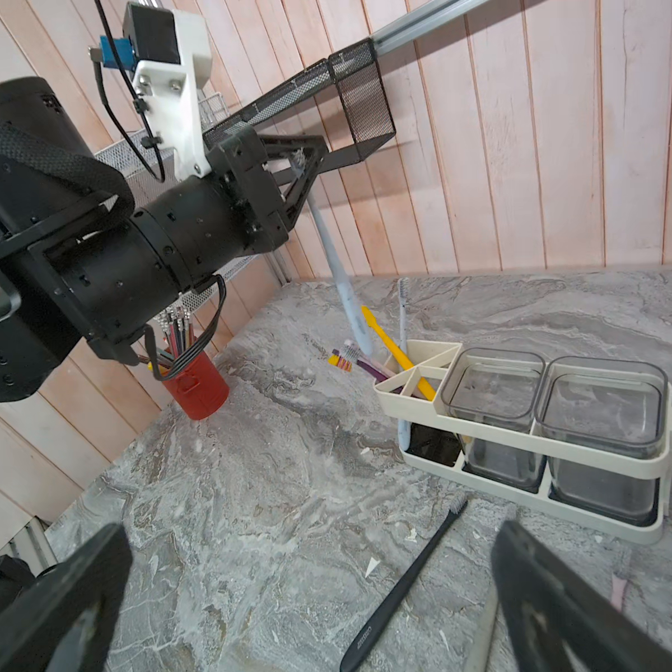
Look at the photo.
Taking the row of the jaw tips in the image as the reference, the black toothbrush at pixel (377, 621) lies below it.
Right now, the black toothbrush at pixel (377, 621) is 31.5cm from the gripper tips.
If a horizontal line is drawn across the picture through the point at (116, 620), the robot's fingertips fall above it.
